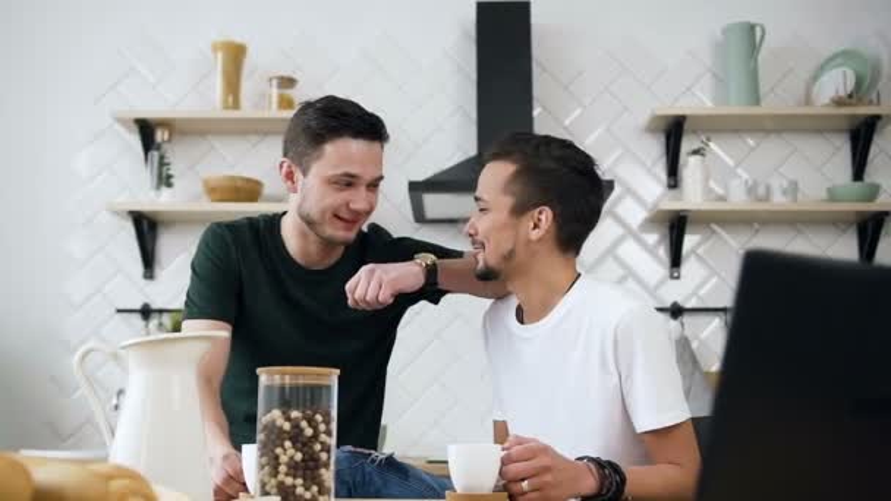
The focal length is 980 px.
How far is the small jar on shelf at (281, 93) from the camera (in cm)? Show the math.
Endpoints: (283, 74), (283, 111)
Actual span ≈ 12.3 cm
Span in pixels = 111 − 74 = 37 px
Depth = focal length × actual span / span in pixels = 980 × 12.3 / 37 = 325.8 cm
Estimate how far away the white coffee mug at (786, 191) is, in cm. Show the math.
Endpoints: (770, 190), (798, 190)
Actual span ≈ 9.5 cm
Span in pixels = 798 − 770 = 28 px
Depth = focal length × actual span / span in pixels = 980 × 9.5 / 28 = 332.5 cm
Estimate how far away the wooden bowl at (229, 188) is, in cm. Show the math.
Endpoints: (202, 187), (263, 188)
Actual span ≈ 19.8 cm
Span in pixels = √((263 − 202)² + (188 − 187)²) = 61 px
Depth = focal length × actual span / span in pixels = 980 × 19.8 / 61 = 318.1 cm
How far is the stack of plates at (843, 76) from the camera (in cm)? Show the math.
Endpoints: (809, 78), (879, 78)
Actual span ≈ 23.4 cm
Span in pixels = 879 − 809 = 70 px
Depth = focal length × actual span / span in pixels = 980 × 23.4 / 70 = 327.6 cm
